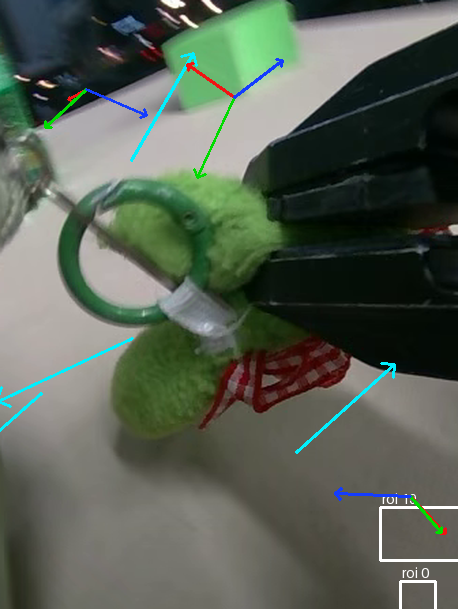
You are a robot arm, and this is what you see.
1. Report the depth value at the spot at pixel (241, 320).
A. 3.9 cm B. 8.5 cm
B
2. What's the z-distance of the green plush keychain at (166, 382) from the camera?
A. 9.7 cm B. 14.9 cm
A
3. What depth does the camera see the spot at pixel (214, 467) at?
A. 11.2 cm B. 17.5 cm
A
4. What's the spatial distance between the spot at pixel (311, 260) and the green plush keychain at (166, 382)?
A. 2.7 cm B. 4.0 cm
B
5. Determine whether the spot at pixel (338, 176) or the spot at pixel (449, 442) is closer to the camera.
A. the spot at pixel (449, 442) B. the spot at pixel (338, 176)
B
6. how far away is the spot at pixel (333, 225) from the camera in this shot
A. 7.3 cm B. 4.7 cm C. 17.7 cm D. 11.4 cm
A
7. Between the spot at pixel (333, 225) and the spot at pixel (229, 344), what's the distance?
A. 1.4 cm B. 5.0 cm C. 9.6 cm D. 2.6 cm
D
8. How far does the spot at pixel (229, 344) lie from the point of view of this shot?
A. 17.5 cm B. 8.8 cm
B
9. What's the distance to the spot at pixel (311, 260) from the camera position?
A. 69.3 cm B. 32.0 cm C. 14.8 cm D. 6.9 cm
D
